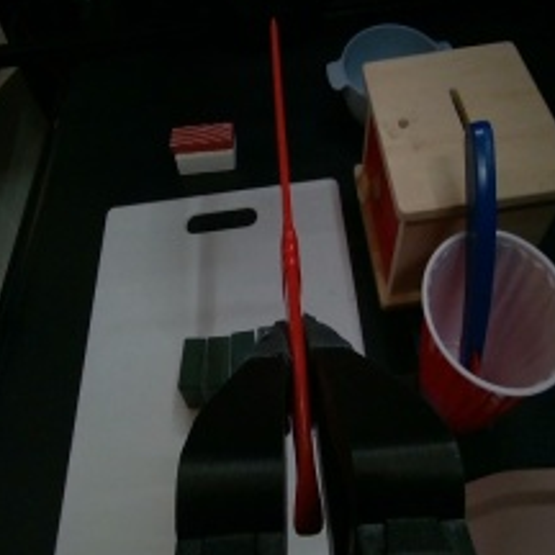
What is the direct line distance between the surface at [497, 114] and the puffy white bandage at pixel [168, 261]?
I can't see the puffy white bandage here.
